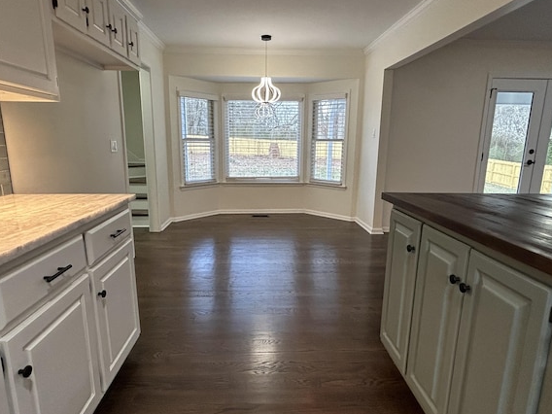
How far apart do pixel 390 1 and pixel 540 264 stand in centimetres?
308

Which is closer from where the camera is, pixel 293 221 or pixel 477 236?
pixel 477 236

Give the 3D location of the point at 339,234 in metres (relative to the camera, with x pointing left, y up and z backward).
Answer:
(-0.88, -0.39, -4.50)

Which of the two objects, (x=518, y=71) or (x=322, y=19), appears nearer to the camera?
(x=322, y=19)

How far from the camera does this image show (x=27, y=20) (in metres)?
1.48

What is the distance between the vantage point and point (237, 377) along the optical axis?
1.76 metres

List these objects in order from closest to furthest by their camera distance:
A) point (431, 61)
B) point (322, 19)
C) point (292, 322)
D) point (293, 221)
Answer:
point (292, 322) → point (322, 19) → point (431, 61) → point (293, 221)

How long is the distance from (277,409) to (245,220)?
3.80 m

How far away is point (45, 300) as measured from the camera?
107cm

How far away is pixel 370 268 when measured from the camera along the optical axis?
331 centimetres

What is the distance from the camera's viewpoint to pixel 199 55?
4.65 meters

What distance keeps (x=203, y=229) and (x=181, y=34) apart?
2554 mm

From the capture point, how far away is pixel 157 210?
4.43m

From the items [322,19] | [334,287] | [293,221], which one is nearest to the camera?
[334,287]

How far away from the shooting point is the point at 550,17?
11.0ft

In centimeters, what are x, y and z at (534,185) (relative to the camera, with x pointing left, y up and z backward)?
(-364, 31, -456)

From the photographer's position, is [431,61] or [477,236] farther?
[431,61]

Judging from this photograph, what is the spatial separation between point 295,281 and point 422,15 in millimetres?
2802

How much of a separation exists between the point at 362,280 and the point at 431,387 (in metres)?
1.65

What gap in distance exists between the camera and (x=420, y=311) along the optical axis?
1492 millimetres

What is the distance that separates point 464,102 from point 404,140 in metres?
0.90

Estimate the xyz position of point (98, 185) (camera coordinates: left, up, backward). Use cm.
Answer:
(155, 19, -282)

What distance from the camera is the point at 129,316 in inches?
69.8
